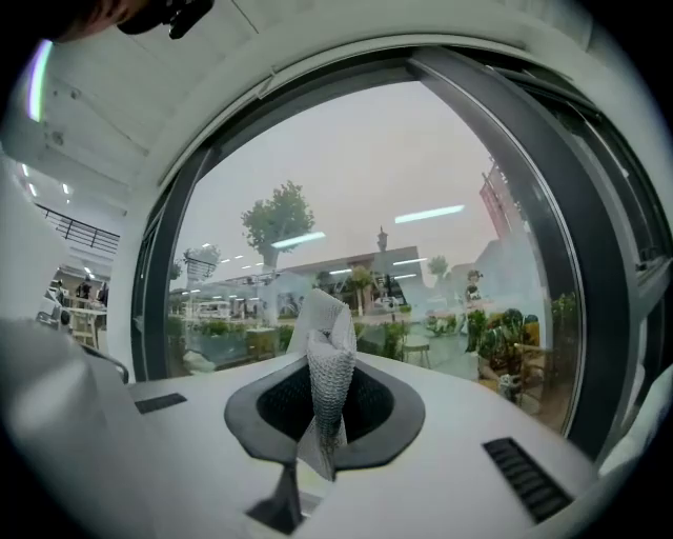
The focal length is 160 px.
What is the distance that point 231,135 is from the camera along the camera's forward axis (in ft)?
3.111

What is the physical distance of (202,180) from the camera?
3.026 ft

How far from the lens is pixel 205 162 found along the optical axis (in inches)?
36.65

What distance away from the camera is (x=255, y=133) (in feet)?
3.221

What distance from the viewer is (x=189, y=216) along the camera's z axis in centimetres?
84.5
